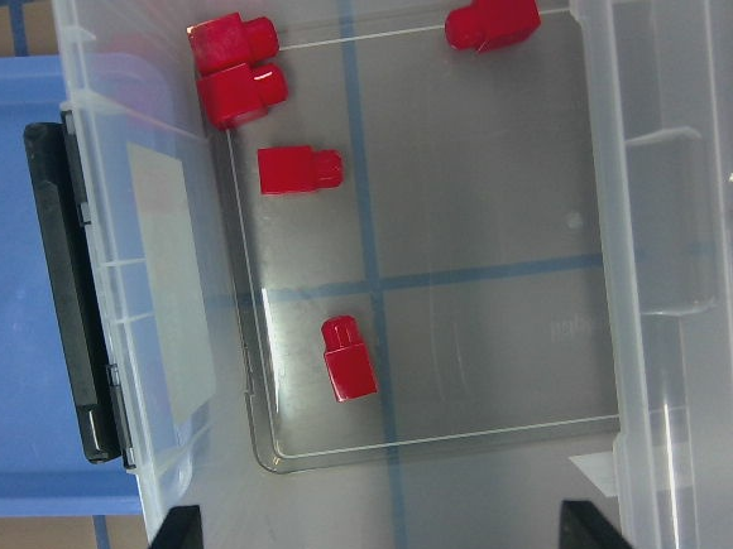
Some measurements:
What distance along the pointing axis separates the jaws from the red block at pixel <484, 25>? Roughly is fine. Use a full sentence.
Along where the gripper points, the separation between its tips and the red block at pixel <484, 25> is 10 in.

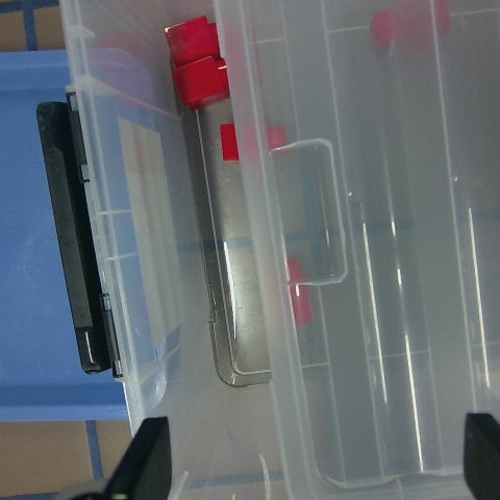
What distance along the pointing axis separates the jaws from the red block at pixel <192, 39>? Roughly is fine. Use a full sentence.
Along where the gripper points, the separation between its tips and the red block at pixel <192, 39> is 10 in.

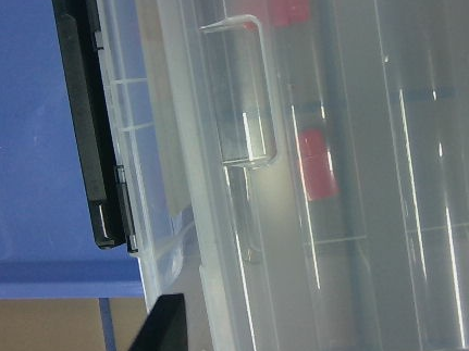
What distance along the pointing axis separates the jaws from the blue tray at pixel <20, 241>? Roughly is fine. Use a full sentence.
Along where the gripper points, the separation between its tips and the blue tray at pixel <20, 241> is 12 in.

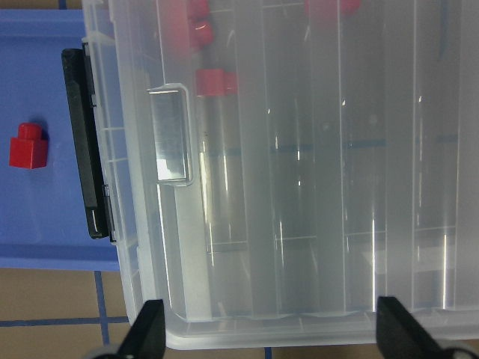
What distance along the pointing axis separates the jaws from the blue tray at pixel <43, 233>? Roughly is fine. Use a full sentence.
Along where the gripper points, the separation between its tips and the blue tray at pixel <43, 233> is 13 in.

